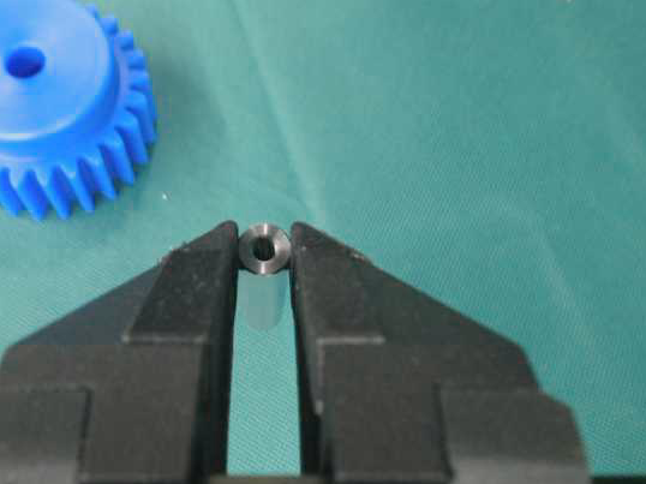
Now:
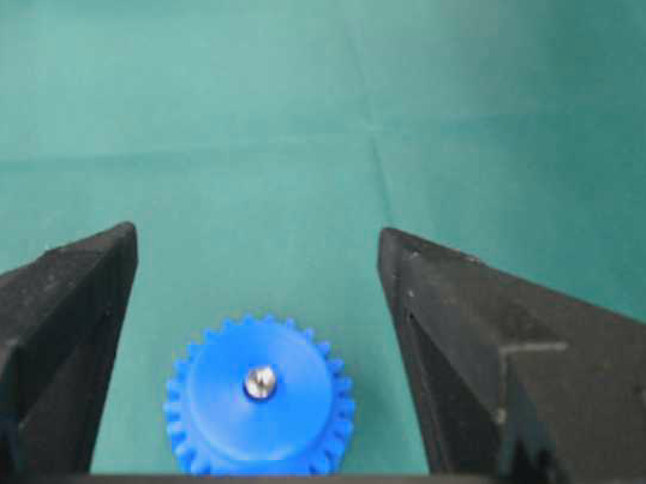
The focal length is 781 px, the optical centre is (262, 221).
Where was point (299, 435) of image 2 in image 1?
[77, 106]
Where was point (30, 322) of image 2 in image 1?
on the gripper
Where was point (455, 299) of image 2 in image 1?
on the gripper
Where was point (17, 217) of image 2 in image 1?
out of view
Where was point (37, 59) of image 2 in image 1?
out of view
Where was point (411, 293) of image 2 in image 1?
on the gripper
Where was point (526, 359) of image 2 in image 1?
on the gripper
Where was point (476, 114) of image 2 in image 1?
out of view
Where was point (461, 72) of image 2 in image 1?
out of view
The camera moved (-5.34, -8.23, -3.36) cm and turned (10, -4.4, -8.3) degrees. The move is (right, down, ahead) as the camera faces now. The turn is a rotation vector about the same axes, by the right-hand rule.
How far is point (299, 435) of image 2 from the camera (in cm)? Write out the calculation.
Match in image 1: (77, 106)
Lens distortion: small
Without the rotation = (77, 106) rotated by (-10, 4.4, 8.3) degrees = (149, 223)
Shift in y = 223 - 435 = -212 px
Pixels from centre = 223 - 221 = 2 px
Depth = (focal length × move down - pixels from centre × move ahead) / shift = (781 × (-8.23) - 2 × (-3.36)) / (-212) = (-6427.63 - (-6.72)) / (-212) = -6420.91 / (-212) = 30.3 cm
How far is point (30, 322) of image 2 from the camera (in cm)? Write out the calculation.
Match in image 1: it moves with the camera, so can't triangulate
Estimated depth ≈ 10.3 cm
